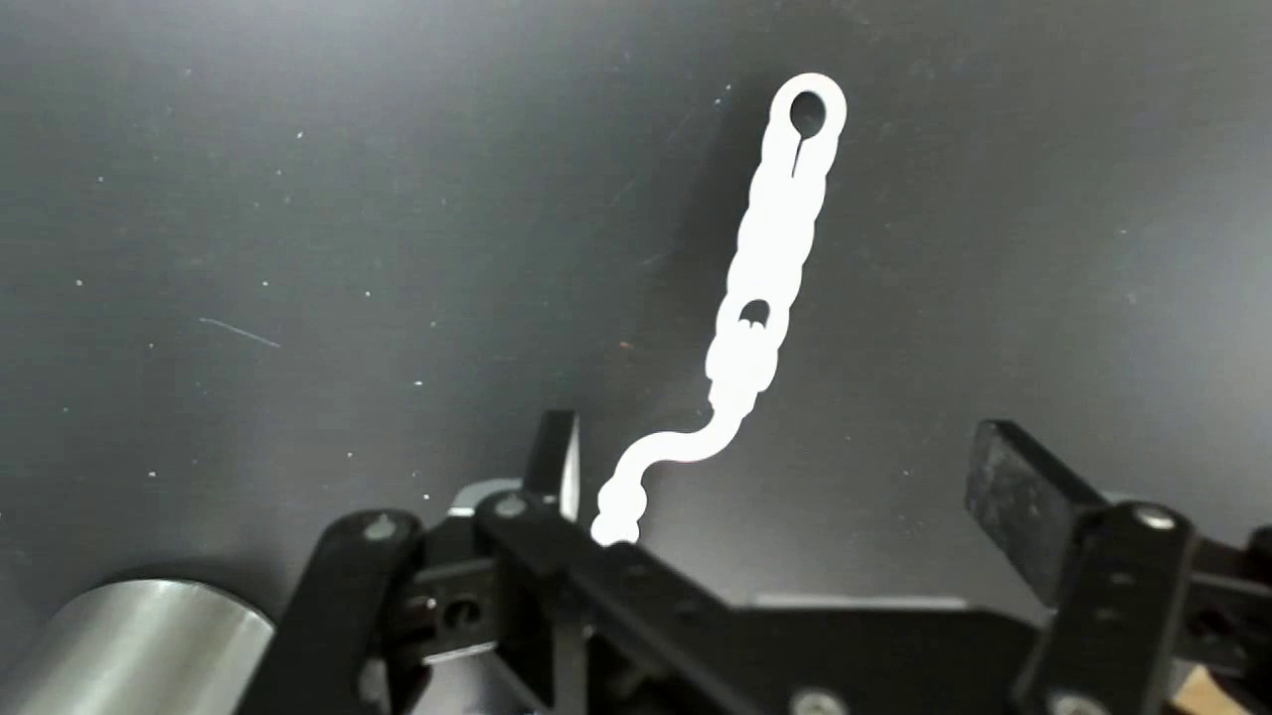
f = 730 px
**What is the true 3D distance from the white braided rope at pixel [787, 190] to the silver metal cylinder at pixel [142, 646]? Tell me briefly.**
Straight line: 26.1 centimetres.

